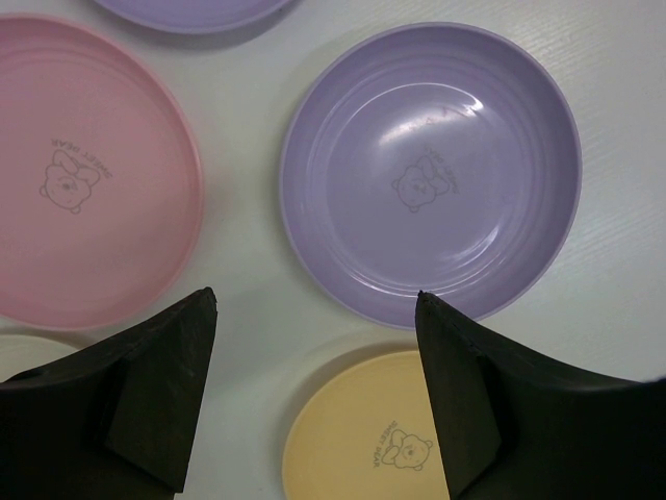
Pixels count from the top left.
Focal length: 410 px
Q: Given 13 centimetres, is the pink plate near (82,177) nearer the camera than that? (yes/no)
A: No.
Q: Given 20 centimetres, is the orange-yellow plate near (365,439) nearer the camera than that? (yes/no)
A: No.
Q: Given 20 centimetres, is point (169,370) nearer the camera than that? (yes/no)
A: Yes.
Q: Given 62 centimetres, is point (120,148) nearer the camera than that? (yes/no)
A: Yes.
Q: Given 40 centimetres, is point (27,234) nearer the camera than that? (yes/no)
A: Yes.
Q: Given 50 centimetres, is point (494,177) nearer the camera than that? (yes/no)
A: Yes.
